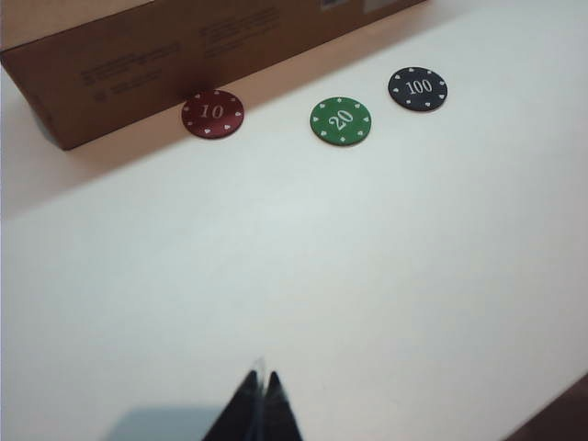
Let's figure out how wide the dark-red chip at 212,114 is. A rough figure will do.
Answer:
About 4 cm, judging by the image.
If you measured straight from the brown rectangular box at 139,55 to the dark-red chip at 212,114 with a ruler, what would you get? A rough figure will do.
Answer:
Best guess: 5 cm.
